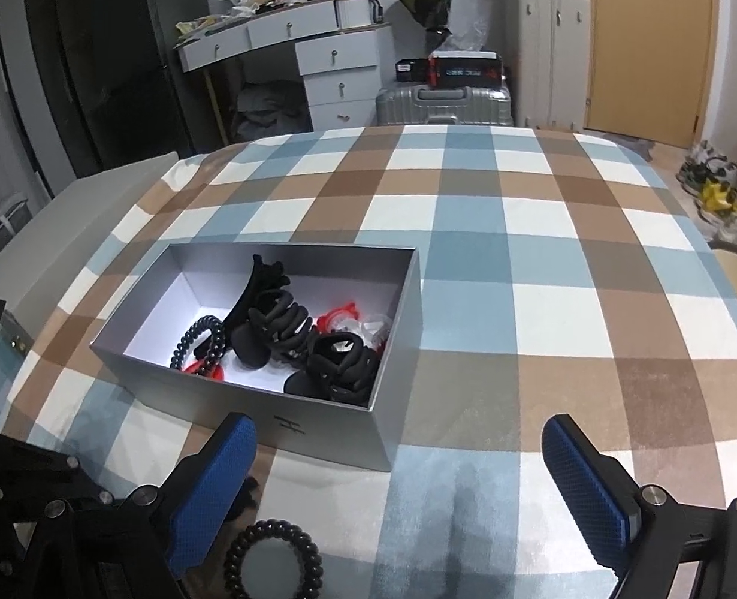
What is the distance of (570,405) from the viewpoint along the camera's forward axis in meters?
0.174

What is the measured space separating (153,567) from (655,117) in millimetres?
2299

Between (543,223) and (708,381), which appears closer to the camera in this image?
(708,381)

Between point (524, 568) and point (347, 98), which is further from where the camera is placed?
point (347, 98)

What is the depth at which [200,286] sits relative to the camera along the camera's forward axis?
26.0 centimetres

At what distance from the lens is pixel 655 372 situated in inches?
6.80

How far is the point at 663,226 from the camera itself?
27.0cm

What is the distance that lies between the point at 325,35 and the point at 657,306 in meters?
1.511

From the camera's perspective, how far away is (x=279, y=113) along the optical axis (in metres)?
1.619

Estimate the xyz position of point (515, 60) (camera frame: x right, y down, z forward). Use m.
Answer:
(0.536, -0.927, 1.122)

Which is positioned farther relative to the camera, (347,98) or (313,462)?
(347,98)

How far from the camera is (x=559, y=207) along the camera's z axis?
308 mm

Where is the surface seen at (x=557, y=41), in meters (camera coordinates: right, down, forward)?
(0.650, -0.943, 0.960)

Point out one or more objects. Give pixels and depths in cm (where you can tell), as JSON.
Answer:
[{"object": "black spiral hair tie", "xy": [274, 571]}, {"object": "grey open box", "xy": [331, 436], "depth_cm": 14.8}]

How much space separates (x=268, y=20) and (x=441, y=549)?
1670 millimetres

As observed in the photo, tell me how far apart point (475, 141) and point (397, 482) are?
0.428 meters

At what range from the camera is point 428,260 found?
0.910 ft

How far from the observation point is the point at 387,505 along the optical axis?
0.509 feet
